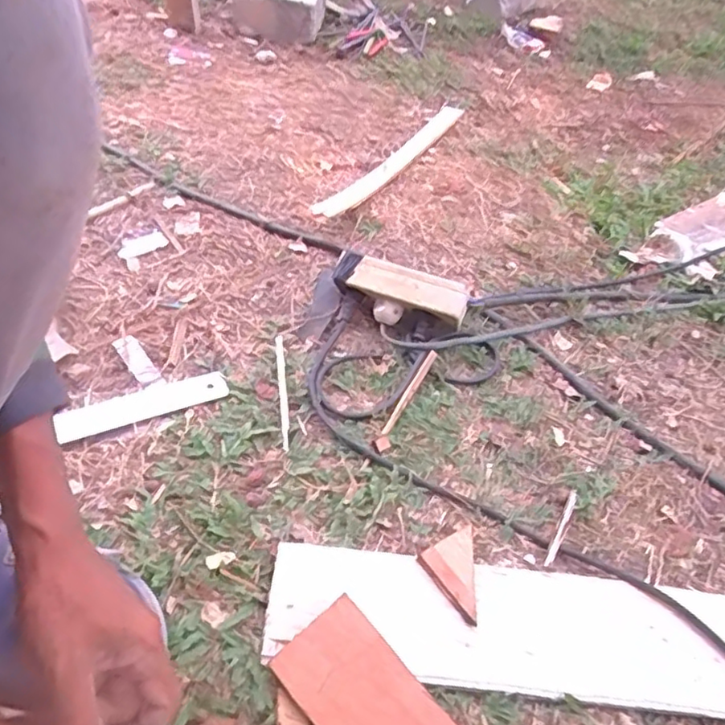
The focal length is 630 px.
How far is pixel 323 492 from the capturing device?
0.581 meters

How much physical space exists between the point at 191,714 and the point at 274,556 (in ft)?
0.430

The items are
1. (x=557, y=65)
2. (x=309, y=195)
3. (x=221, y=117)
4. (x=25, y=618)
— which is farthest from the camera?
(x=557, y=65)

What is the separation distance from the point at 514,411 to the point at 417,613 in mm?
258

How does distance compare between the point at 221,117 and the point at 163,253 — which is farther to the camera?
the point at 221,117

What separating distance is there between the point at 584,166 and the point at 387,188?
371 millimetres

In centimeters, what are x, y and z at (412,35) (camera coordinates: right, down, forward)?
(11.2, -72.6, 139.0)

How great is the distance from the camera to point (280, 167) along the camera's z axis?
960mm

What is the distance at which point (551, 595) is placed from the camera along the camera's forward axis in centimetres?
51.9

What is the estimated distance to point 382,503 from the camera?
0.576 metres

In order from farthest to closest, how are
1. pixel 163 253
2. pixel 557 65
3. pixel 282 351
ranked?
1. pixel 557 65
2. pixel 163 253
3. pixel 282 351

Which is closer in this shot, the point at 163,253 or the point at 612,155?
the point at 163,253

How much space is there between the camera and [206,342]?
28.00 inches

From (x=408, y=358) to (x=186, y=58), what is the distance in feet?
3.013

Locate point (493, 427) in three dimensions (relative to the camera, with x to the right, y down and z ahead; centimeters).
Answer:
(13.6, 6.7, 65.2)

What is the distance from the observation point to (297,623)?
1.577 feet

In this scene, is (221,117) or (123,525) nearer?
(123,525)

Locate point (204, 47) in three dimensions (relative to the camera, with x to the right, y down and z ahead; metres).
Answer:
(-0.329, -0.657, 1.305)

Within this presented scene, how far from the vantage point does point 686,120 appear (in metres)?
1.213

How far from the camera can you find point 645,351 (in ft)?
2.509

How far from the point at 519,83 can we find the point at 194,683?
1.288 m

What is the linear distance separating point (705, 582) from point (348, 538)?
319mm

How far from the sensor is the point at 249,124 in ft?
3.433
